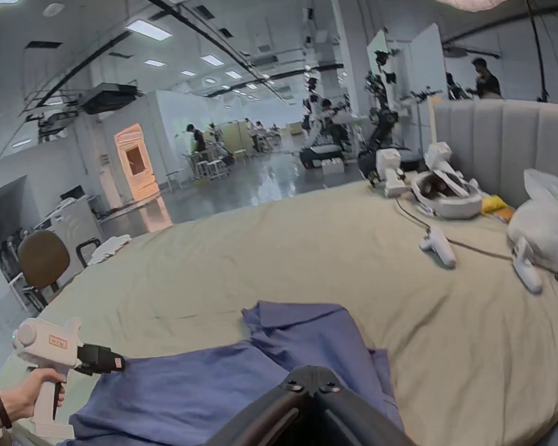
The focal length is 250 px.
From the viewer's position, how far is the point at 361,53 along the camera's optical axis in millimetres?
4844

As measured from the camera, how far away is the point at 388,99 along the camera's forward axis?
2315mm

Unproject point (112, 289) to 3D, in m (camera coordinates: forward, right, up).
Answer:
(0.785, -0.622, -0.216)

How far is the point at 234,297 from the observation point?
1.802 feet

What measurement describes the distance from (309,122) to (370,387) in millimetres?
4329

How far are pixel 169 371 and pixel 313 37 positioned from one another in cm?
807.3

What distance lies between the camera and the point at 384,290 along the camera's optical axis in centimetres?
44.4

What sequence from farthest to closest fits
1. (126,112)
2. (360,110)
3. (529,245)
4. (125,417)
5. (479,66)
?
(126,112), (360,110), (479,66), (529,245), (125,417)

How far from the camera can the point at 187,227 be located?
1.194m

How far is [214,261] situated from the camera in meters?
0.754

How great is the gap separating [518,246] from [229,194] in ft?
13.538

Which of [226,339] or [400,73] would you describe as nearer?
[226,339]

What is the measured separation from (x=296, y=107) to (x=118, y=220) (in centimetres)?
561.3

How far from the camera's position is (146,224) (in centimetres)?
417.4

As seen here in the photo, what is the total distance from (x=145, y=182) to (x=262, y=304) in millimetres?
7831

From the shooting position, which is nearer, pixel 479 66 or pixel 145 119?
pixel 479 66

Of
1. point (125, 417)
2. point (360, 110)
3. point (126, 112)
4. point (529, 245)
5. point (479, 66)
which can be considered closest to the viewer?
point (125, 417)

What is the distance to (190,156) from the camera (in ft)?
22.187

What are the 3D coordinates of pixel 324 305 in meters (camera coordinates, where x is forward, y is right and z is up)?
(0.433, 0.081, -0.150)

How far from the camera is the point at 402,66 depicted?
305.8 centimetres

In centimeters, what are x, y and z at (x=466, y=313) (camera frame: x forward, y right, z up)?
(32.4, 31.7, -14.6)

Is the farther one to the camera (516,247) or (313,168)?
(313,168)

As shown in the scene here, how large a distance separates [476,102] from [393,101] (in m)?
1.867
